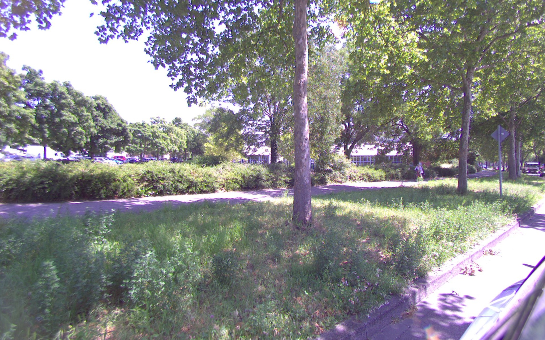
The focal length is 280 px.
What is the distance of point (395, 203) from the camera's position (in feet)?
28.4

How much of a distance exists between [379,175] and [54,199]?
69.0 feet

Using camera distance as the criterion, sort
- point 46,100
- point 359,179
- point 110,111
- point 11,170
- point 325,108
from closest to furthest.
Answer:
point 11,170 → point 325,108 → point 359,179 → point 46,100 → point 110,111

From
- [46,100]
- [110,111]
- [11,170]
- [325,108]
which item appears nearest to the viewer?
[11,170]

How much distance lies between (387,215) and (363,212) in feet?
2.01

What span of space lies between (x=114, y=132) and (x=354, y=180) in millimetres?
36669

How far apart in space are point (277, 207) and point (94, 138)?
3661cm

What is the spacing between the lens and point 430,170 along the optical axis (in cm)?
3076

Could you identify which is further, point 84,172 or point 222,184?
point 222,184

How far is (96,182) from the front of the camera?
32.6ft

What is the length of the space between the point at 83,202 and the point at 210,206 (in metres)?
4.43

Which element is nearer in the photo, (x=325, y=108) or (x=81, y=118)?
(x=325, y=108)

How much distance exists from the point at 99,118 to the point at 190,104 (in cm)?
3467

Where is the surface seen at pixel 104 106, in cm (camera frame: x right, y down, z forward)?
(-2153, -761, 3684)

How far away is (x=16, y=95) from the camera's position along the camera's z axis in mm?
22706

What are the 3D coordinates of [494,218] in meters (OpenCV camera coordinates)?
(5.05, 1.12, 6.30)

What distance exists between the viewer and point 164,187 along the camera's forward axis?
1130cm

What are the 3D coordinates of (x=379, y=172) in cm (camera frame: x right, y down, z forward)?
(905, 43, 2299)

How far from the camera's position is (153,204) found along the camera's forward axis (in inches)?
355

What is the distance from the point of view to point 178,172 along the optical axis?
12.0 meters

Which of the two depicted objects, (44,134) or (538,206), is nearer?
(538,206)

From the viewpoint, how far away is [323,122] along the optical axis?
56.0 feet

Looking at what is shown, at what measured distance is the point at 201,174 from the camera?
1289 cm
